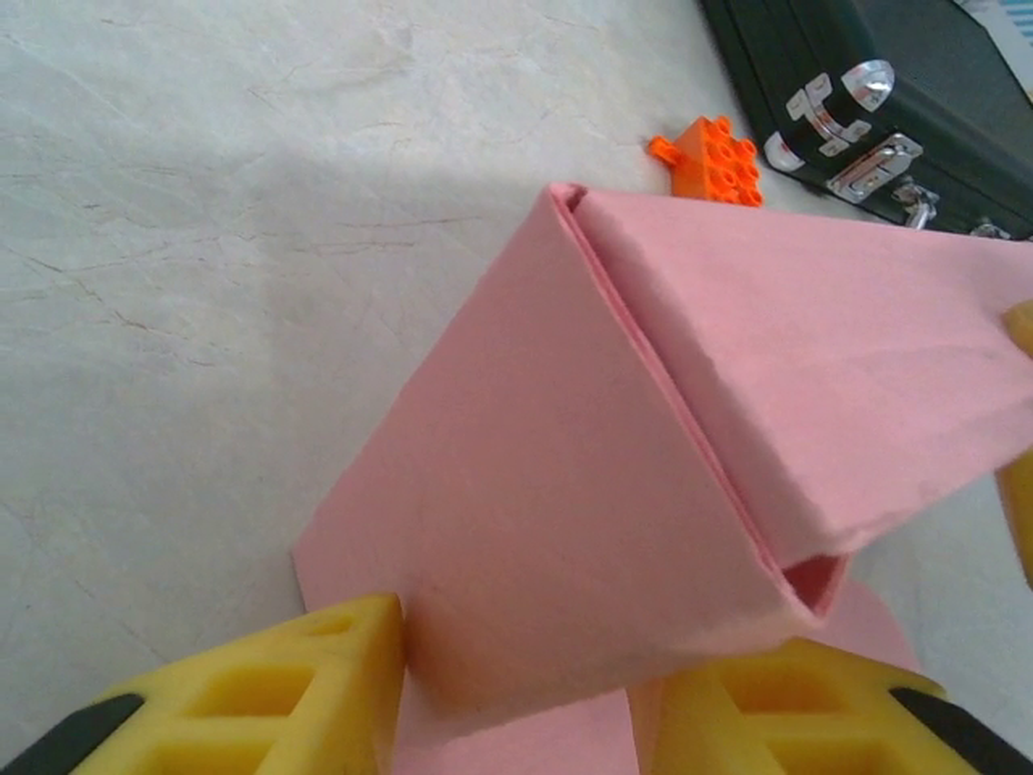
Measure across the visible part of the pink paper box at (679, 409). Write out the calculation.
Actual size: about 9.2 cm
Opposite edges: (408, 639), (893, 228)
Size in pixels = sqrt((893 - 408)^2 + (639 - 228)^2) = 636 px
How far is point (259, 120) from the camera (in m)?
0.171
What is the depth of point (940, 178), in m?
0.345
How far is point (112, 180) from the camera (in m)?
0.142
